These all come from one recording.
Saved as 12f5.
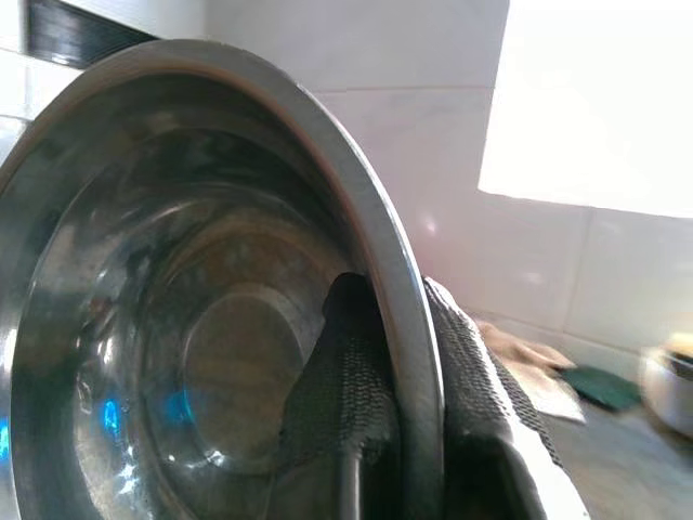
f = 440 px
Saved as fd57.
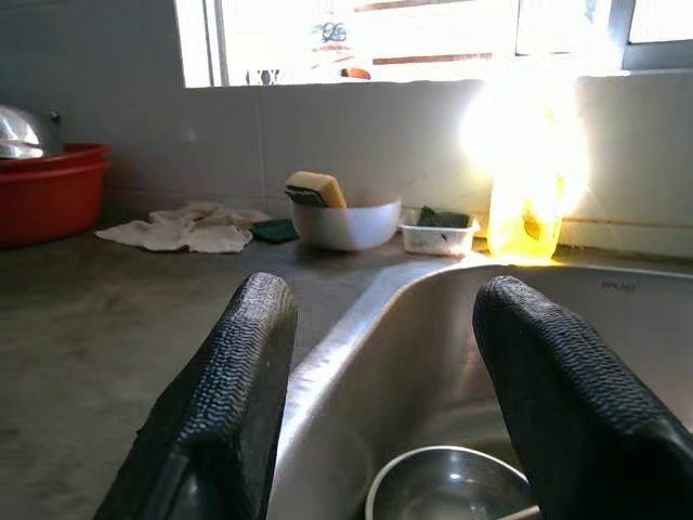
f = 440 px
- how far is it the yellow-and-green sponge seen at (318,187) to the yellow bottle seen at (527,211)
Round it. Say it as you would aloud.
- twenty-three centimetres
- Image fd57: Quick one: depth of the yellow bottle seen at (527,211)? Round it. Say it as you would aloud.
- forty-seven centimetres
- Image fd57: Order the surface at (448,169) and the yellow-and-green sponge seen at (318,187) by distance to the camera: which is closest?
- the yellow-and-green sponge seen at (318,187)
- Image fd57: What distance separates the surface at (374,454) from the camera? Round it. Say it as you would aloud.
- thirty-seven centimetres
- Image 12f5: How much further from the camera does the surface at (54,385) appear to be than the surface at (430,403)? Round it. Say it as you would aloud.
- eight centimetres
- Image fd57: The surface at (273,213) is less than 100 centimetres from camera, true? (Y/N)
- Y
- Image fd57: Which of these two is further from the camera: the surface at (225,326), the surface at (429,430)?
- the surface at (429,430)
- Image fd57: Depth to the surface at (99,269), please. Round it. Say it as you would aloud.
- forty-eight centimetres
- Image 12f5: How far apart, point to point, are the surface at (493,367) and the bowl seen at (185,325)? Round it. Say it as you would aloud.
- eleven centimetres
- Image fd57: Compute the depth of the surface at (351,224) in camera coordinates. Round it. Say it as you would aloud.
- forty-nine centimetres
